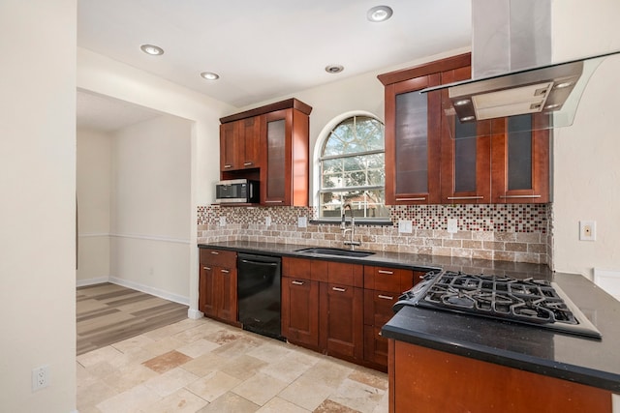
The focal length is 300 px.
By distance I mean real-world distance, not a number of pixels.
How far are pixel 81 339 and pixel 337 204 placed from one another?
3.11 m

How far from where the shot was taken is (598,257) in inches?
72.7

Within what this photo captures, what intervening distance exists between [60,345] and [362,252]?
2408mm

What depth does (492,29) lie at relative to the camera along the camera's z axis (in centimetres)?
139

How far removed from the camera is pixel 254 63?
3020 millimetres

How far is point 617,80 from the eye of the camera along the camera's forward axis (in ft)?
5.90

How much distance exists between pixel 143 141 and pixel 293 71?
3262 millimetres

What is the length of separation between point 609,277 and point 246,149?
3.45 metres

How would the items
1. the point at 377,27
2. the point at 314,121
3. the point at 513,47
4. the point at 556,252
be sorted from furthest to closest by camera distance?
1. the point at 314,121
2. the point at 377,27
3. the point at 556,252
4. the point at 513,47

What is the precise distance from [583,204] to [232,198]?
3250mm

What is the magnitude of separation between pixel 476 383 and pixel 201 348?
105 inches

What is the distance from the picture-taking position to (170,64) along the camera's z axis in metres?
3.04

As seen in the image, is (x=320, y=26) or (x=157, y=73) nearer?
(x=320, y=26)

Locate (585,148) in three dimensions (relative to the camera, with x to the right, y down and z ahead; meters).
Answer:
(1.70, -0.36, 1.86)

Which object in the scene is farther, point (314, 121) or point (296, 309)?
point (314, 121)

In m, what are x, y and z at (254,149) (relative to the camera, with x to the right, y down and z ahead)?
(-0.68, -0.70, 3.71)

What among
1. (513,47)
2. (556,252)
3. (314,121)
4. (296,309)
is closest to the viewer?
(513,47)

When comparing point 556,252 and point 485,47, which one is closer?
point 485,47

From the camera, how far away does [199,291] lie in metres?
3.80

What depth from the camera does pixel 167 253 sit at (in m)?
4.67

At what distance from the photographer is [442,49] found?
2.74 metres

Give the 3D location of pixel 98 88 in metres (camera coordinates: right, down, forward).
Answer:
(-1.99, -1.11, 2.84)

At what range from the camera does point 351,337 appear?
2.59m
